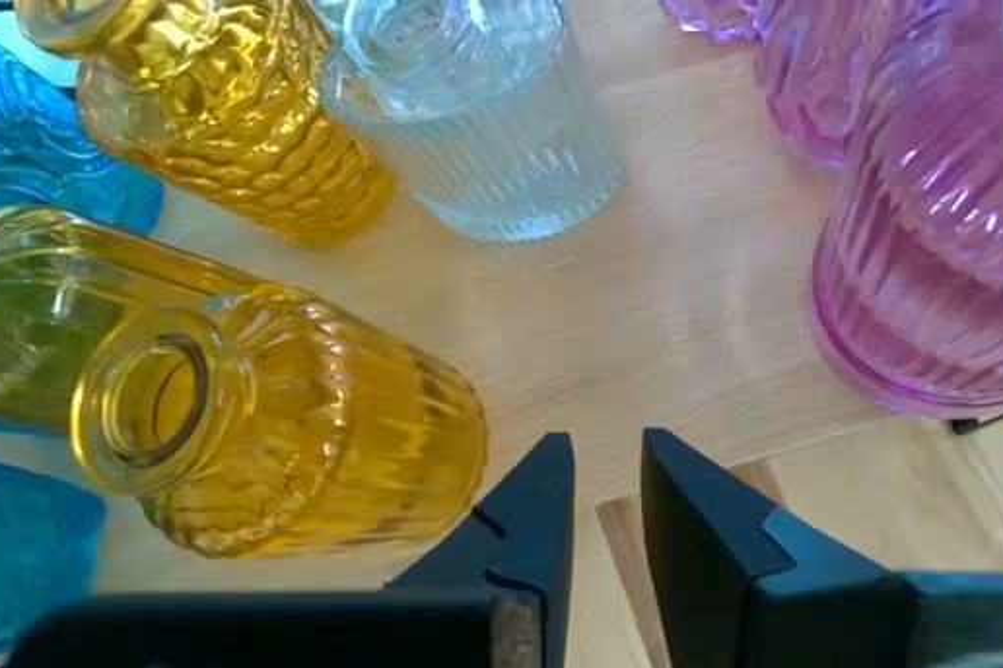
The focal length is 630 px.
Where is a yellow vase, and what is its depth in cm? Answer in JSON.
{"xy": [284, 430], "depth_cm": 12.1}
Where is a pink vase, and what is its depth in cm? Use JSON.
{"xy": [984, 261], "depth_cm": 9.2}
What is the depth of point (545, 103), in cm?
15.6
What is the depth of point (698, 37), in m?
0.213
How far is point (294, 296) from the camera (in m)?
0.135
